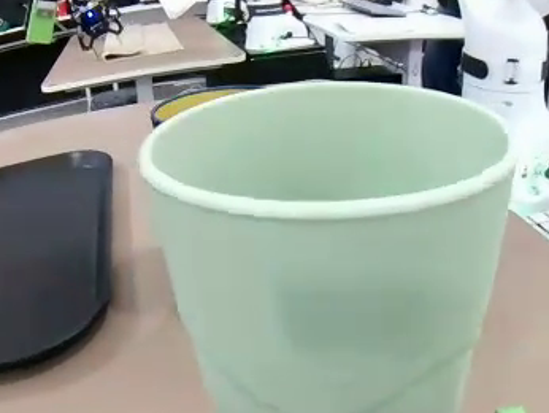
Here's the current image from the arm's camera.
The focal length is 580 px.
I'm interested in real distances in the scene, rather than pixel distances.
- Distance between the point at (449, 181) and the point at (283, 192) please
- 5.0 cm
- Depth to the point at (546, 154), please.
- 72.1 cm
- From the camera's point of view, is the point at (283, 192) more than 9.3 cm away?
- Yes
